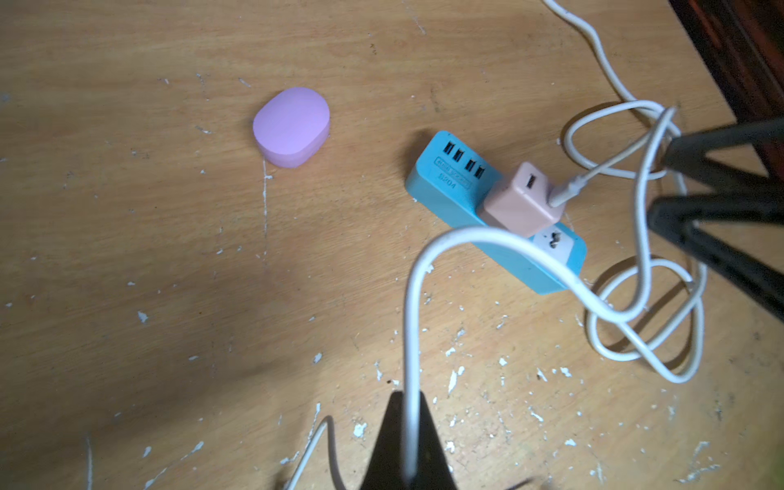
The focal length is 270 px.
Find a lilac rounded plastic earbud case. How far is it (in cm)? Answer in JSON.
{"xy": [292, 127], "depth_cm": 19.7}
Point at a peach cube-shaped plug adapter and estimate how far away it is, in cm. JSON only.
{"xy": [519, 203], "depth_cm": 17.8}
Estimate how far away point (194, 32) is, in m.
0.22
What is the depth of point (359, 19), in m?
0.27
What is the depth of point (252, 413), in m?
0.17
